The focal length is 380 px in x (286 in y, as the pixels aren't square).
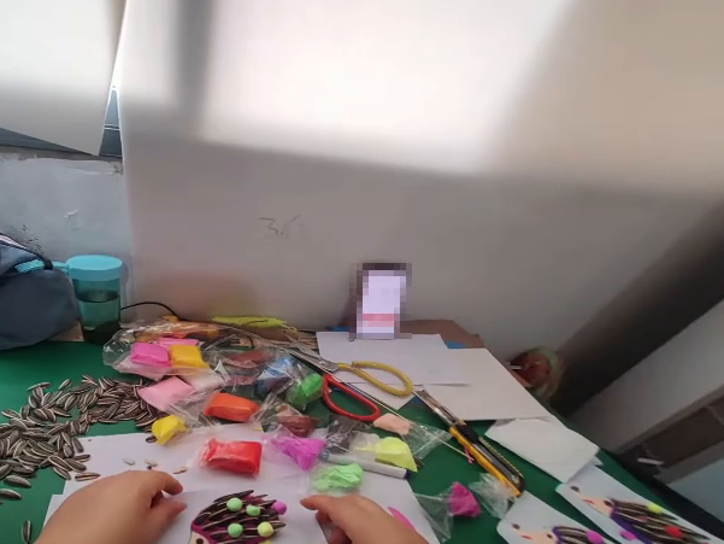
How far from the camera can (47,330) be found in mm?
454

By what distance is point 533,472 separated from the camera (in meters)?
0.486

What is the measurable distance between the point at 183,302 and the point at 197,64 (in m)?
0.417

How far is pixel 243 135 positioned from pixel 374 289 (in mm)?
351

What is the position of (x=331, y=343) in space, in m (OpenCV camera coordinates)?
(-0.051, 0.161, 0.654)

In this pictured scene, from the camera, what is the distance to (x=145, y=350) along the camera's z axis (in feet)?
1.435

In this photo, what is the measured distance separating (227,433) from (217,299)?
1.042ft

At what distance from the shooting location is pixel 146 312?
576 mm

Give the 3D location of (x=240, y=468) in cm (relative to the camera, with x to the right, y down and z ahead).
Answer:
(-11.7, 26.5, 33.9)

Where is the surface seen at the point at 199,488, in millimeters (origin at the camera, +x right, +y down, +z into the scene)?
(-153, 282, 311)

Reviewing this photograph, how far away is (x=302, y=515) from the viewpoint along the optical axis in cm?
32.0

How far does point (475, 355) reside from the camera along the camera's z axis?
2.241ft

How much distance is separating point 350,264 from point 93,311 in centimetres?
41.3

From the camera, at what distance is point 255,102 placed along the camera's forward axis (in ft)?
1.590

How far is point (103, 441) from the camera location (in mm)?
332

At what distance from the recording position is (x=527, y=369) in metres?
0.935

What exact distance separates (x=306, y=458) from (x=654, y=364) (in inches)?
30.05
